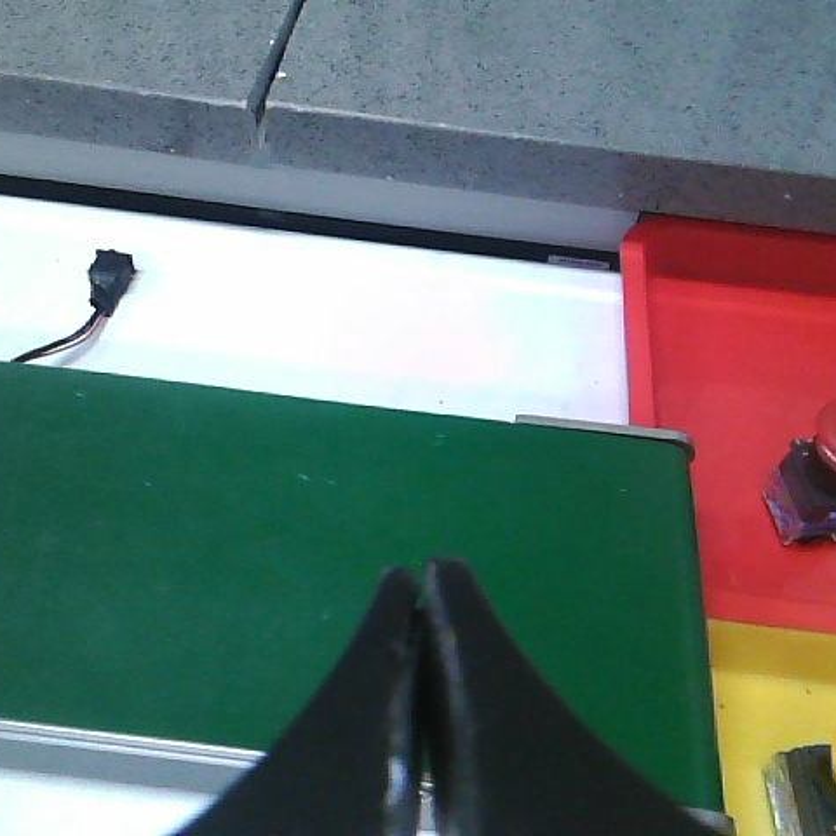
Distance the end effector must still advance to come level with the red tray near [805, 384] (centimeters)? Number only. 36.2
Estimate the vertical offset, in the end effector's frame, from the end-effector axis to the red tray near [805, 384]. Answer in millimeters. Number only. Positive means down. +92
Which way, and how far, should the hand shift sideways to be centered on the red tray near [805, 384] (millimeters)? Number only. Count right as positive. +214
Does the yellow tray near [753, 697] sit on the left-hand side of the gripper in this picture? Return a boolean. false
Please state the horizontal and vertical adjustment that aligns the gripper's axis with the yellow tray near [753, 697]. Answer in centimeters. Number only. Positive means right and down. +14.3, +18.4
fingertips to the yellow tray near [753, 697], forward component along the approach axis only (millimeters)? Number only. 211
